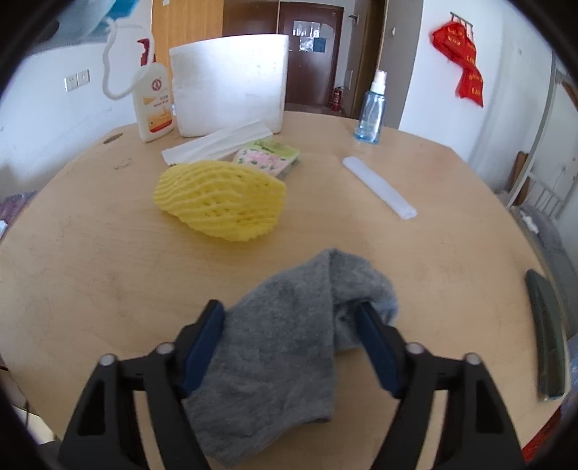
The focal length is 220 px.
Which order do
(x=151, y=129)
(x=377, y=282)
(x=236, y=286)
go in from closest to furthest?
1. (x=377, y=282)
2. (x=236, y=286)
3. (x=151, y=129)

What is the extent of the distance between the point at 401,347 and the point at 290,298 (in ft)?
0.194

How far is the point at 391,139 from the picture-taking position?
0.358 meters

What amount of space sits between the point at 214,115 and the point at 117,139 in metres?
0.281

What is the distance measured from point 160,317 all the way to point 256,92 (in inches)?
11.71

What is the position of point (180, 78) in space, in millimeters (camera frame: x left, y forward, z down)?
(159, 224, -244)

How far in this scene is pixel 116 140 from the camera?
0.338 meters

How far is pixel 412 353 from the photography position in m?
0.067

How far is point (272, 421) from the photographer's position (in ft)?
0.263

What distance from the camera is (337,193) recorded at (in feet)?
0.692

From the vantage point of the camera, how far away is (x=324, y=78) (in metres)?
2.928

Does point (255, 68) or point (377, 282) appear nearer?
point (377, 282)

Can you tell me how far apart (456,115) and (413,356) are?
5.948ft

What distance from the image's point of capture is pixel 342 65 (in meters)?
2.689

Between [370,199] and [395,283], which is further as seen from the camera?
[370,199]

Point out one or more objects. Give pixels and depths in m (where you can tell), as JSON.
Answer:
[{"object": "lotion bottle", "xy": [154, 109], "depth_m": 0.269}, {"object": "grey sock", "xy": [289, 344], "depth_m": 0.102}, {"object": "wooden table", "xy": [90, 271]}, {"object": "dark phone", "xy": [546, 333]}, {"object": "foam box", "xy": [231, 83], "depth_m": 0.241}, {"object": "yellow foam net", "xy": [220, 201]}]

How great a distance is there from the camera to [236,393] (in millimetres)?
89

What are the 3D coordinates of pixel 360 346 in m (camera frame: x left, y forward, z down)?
(-0.040, 0.112, 0.056)
